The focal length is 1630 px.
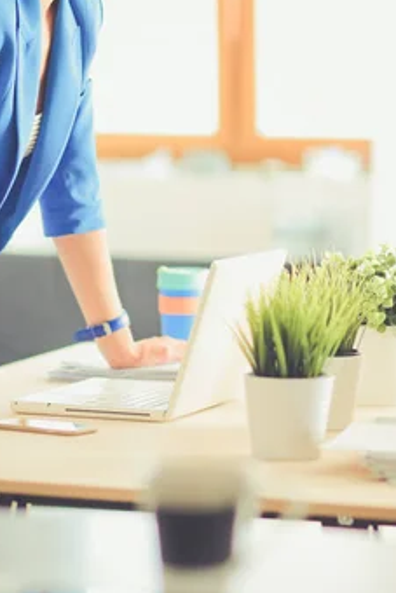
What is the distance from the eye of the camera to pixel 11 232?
263 cm

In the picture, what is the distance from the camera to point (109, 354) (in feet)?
8.93

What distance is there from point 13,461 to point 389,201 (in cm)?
285

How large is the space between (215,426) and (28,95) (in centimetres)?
58

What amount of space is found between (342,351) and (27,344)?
231 centimetres

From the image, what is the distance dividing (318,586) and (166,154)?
4.38 m

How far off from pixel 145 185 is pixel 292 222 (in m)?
0.52

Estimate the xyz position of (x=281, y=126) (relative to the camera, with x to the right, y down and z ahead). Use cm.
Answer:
(28, -57, 549)

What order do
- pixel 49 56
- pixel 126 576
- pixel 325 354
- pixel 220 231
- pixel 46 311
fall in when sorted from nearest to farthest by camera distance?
pixel 126 576 < pixel 325 354 < pixel 49 56 < pixel 46 311 < pixel 220 231

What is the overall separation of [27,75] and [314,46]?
120 inches

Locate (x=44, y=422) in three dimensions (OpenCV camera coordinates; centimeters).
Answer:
(-21, 17, 226)

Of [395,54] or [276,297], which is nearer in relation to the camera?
[276,297]

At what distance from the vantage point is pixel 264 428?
81.4 inches

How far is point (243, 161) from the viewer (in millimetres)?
5508

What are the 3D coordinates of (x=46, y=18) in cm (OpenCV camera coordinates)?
(-24, -43, 253)

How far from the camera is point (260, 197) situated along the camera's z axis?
17.3ft

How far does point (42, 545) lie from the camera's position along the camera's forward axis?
1374mm

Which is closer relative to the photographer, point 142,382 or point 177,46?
point 142,382

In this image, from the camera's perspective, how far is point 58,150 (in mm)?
2583

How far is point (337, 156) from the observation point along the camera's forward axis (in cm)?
537

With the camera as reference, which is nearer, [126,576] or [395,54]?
[126,576]

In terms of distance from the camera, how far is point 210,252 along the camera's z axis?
208 inches

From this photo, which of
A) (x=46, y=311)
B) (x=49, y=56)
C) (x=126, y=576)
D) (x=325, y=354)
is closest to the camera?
(x=126, y=576)
